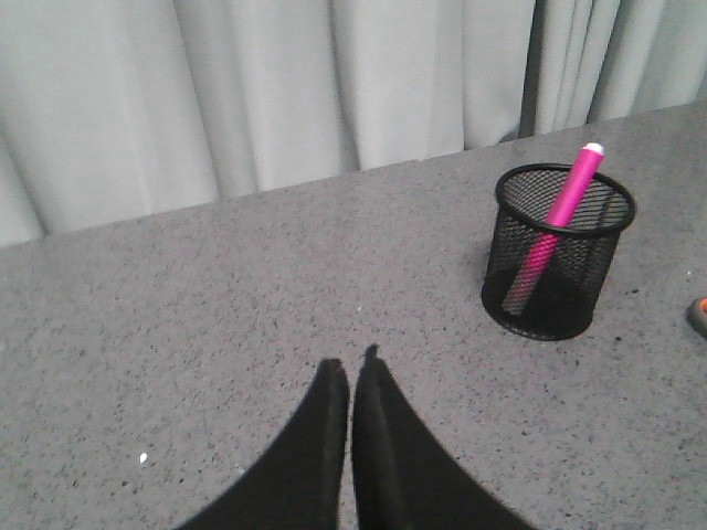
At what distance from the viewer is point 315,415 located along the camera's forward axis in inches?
3.41

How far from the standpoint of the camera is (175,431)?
32.9 cm

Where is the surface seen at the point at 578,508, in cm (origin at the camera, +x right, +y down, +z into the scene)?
(11.9, 14.1, 29.2)

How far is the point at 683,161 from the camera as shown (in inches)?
23.89

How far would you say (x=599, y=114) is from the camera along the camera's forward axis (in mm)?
721

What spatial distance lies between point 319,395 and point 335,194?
466mm

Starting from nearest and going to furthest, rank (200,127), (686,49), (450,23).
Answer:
(200,127) → (450,23) → (686,49)

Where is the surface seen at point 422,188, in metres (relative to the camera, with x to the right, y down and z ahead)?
(0.071, -0.057, 0.562)

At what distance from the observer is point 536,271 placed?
362mm

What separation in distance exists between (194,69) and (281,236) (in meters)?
0.16

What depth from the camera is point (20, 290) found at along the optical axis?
43.2 centimetres

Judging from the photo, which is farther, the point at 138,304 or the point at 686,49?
the point at 686,49

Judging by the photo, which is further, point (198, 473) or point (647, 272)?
point (647, 272)

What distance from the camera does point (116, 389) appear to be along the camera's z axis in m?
0.35

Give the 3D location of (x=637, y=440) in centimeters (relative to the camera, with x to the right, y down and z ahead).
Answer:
(16.8, 11.7, 32.6)

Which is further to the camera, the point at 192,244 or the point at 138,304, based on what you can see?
the point at 192,244

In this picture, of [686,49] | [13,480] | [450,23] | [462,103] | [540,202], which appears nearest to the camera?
[13,480]

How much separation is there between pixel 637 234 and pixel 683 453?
0.23 m

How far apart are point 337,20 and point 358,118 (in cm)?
9.7

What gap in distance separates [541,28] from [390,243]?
331 millimetres

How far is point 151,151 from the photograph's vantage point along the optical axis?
477mm

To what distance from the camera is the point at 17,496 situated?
296 millimetres

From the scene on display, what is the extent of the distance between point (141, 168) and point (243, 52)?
0.444 feet
